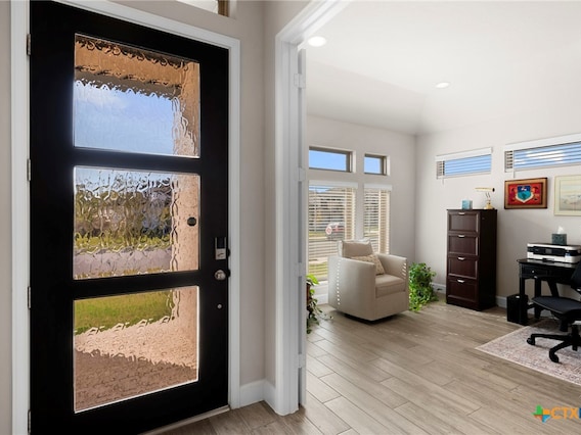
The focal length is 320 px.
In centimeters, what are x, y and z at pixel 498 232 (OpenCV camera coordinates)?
(308, 22, 471)

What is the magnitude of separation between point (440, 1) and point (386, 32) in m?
0.57

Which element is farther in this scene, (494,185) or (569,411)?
(494,185)

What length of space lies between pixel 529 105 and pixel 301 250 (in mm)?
4157

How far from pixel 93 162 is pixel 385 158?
4.76 meters

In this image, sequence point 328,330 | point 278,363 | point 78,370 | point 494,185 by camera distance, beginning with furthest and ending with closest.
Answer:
point 494,185 → point 328,330 → point 278,363 → point 78,370

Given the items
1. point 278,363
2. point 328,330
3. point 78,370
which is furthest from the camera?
point 328,330

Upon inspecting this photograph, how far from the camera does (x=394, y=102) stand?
15.9 feet

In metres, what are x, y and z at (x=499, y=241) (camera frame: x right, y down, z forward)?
(3.09, 0.36, 4.70)

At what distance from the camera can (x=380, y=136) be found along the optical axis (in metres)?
5.41

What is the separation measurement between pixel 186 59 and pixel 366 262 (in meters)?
2.93

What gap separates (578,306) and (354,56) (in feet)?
11.0

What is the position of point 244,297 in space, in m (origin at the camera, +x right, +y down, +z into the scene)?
(-0.32, 0.56, 2.22)

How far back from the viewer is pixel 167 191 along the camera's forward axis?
200 cm

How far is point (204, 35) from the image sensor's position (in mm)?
2039

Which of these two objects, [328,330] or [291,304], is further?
[328,330]

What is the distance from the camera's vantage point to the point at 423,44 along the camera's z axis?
3336 mm

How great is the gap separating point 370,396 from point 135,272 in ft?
6.14

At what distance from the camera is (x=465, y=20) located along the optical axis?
2922 millimetres

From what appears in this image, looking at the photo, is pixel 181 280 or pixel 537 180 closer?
pixel 181 280

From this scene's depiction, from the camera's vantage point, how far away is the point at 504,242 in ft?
15.2

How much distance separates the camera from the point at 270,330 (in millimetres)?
2229

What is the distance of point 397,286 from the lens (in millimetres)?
4100
